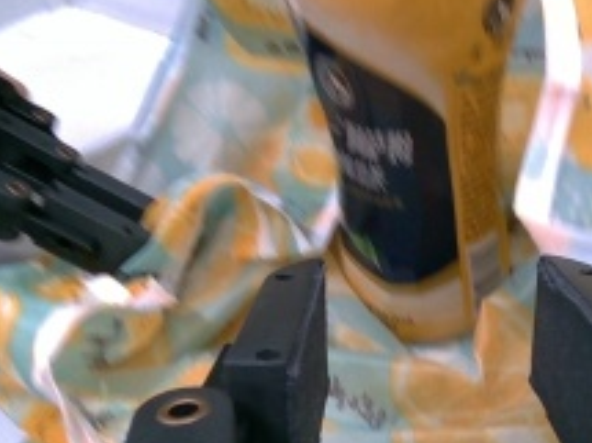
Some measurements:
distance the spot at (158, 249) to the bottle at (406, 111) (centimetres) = 9.5
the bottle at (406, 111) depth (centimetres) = 14.9
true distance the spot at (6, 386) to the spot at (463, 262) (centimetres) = 14.7
